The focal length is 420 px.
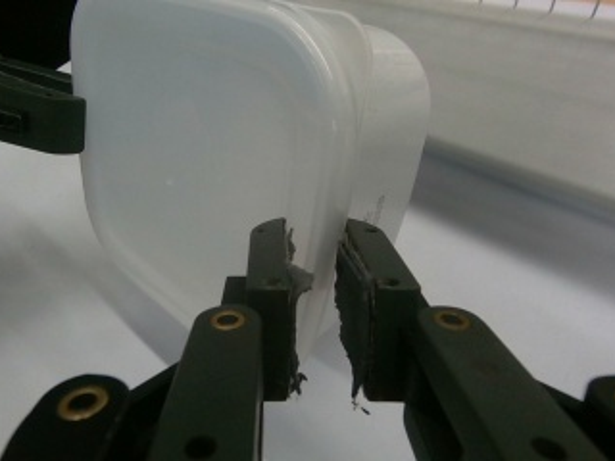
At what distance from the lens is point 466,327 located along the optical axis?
0.070 m

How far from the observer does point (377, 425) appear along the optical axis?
0.583 feet

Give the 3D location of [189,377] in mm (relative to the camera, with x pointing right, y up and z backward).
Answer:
(-16, -20, -54)

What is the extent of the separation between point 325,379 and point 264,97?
0.448ft

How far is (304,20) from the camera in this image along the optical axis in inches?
3.64

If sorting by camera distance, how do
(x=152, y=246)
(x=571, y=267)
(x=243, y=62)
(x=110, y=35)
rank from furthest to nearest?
(x=571, y=267), (x=152, y=246), (x=110, y=35), (x=243, y=62)

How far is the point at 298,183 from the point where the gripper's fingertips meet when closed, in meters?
0.021

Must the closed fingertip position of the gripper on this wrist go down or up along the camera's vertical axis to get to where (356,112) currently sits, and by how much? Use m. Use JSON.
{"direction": "up", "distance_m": 0.033}

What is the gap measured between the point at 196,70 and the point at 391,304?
0.089 metres

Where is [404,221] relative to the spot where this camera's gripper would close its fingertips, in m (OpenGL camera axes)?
(0.053, 0.011, -0.125)

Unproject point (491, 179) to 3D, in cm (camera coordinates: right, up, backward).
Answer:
(10.4, 2.9, -24.5)

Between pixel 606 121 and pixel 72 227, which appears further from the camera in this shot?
pixel 72 227

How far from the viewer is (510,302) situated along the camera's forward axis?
0.659 ft

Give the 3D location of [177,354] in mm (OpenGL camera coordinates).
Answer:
(-67, -64, -210)

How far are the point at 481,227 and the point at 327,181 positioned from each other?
0.157m

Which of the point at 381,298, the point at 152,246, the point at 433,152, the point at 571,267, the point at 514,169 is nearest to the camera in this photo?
the point at 381,298

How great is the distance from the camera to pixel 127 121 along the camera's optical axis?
16.1 cm

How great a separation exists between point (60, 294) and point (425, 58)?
290 mm

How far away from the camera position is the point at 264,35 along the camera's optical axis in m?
0.095

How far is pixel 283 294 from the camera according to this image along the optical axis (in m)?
0.075

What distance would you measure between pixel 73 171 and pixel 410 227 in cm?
25.7

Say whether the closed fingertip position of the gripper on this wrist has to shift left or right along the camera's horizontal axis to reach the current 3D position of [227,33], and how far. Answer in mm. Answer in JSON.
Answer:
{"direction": "left", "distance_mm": 21}

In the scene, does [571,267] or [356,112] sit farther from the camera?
[571,267]

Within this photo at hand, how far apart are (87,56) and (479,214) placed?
20.4cm

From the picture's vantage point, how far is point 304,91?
0.093 m

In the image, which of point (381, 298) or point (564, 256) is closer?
point (381, 298)

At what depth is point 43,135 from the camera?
6.54 inches
